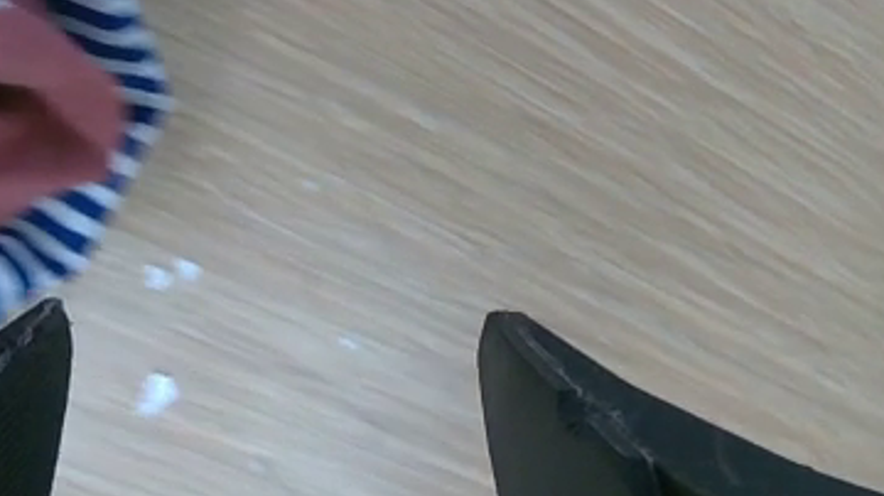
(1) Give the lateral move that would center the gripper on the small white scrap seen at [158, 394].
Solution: Close to 46 millimeters to the left.
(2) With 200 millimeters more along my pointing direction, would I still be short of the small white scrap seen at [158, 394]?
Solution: no
